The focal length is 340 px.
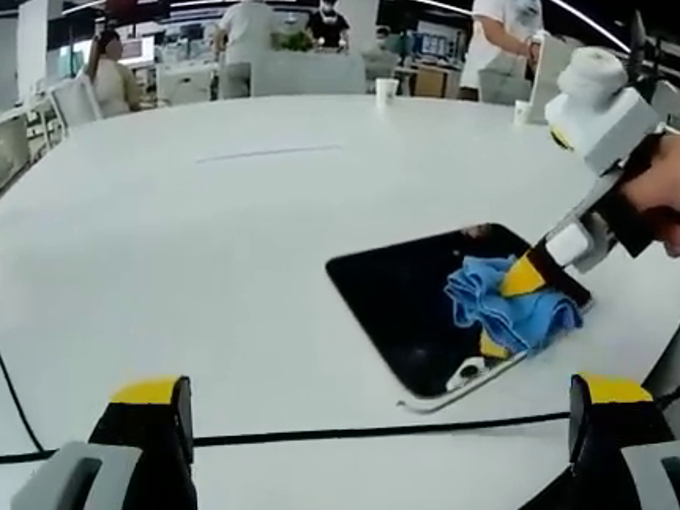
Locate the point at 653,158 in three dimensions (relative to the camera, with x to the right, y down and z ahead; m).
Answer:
(0.200, -0.062, 0.136)

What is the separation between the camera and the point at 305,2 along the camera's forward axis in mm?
4253

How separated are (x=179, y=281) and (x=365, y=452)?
21.9 centimetres

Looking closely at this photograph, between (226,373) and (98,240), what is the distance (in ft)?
0.892

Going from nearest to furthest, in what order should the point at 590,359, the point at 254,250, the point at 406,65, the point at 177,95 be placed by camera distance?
the point at 590,359
the point at 254,250
the point at 177,95
the point at 406,65

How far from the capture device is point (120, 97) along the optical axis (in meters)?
1.502

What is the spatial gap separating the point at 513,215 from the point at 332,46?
13.293 ft

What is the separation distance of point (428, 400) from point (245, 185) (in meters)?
0.381

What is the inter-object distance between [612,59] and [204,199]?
46.3 centimetres

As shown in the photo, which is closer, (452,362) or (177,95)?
(452,362)

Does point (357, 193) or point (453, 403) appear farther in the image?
point (357, 193)

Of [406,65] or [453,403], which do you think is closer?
[453,403]

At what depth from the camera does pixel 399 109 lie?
0.985 m

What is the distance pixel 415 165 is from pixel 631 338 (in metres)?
0.436

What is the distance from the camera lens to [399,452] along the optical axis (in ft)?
0.554

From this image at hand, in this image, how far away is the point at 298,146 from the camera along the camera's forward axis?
0.613 m

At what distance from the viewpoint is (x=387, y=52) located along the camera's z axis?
3089 millimetres

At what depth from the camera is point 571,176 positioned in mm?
605

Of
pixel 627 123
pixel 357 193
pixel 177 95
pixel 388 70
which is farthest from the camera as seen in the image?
pixel 388 70

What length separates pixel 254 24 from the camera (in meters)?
1.959

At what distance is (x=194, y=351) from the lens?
0.738ft

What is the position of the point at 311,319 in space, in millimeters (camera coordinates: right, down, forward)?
(-23, 50, 257)

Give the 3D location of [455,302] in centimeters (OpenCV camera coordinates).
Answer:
(9.7, 4.1, 26.9)
